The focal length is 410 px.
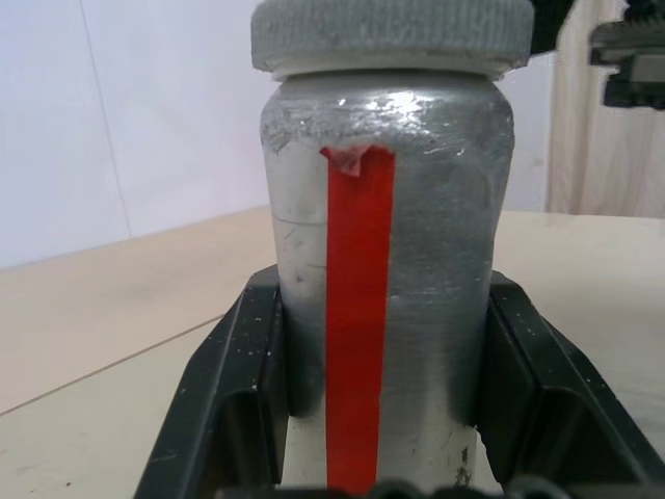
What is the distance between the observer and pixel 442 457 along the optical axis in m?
0.08

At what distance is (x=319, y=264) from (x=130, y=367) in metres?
0.26

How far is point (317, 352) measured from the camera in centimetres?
7.0

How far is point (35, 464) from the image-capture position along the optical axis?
0.628 feet

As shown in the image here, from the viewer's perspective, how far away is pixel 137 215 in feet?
2.12

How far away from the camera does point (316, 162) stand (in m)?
0.06

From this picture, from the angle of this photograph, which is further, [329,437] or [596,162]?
[596,162]

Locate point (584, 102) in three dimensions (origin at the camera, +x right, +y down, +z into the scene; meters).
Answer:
(0.492, -0.291, 0.790)

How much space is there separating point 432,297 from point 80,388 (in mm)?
267

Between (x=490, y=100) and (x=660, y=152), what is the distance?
94.7cm

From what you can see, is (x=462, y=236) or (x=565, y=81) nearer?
(x=462, y=236)

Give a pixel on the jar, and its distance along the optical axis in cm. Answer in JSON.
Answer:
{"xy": [386, 270], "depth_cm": 6.2}

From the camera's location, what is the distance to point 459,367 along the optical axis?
0.232ft

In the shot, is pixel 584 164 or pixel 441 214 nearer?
pixel 441 214

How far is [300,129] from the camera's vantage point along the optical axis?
6.1cm

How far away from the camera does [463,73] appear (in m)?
0.06

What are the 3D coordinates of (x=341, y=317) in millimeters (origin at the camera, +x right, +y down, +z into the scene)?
(1, 11, 66)
